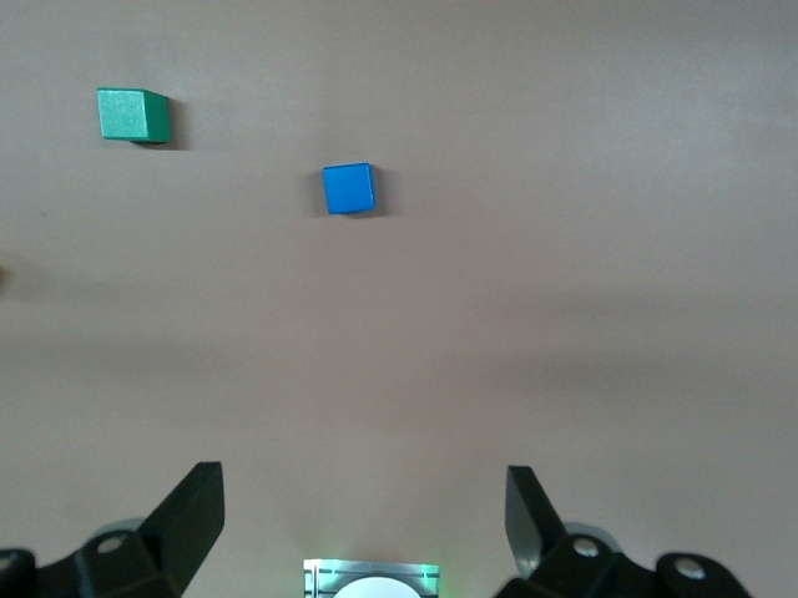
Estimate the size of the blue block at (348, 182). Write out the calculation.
True span ≈ 5.0 cm
Edge pixels: (346, 165), (352, 212)
Apparent span = √((352 − 346)² + (212 − 165)²) = 47 px
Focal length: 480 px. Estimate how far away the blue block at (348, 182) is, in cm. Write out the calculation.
Distance = focal length × true span / apparent span = 480 × 5.0 / 47 = 51.1 cm
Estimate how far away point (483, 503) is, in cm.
66.7
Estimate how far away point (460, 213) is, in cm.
56.7
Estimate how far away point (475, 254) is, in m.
0.580
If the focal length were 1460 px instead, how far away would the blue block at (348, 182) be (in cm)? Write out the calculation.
Distance = focal length × true span / apparent span = 1460 × 5.0 / 47 = 155.3 cm
